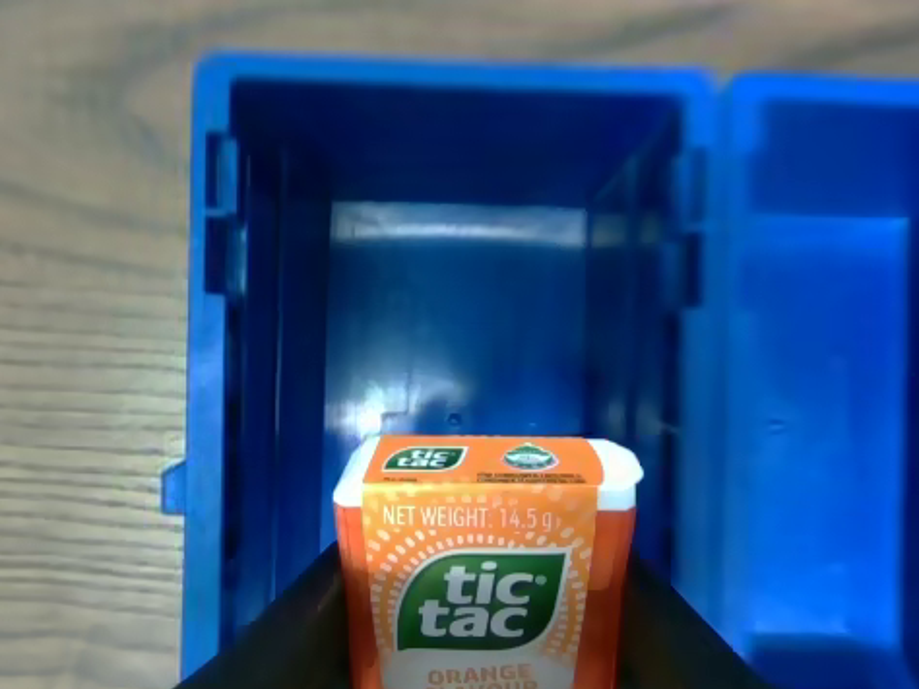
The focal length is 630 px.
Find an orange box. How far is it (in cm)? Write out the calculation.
Position in the image: (487, 521)
Endpoints: (344, 567), (625, 567)
Size in pixels = 625 - 344 = 281 px
Physical size ≈ 3.3 cm
Distance from the camera = focal length * physical size / size in pixels = 630 * 3.3 / 281 = 7.4 cm
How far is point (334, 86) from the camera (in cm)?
12.4
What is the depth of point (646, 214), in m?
0.15
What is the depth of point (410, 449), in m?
0.08
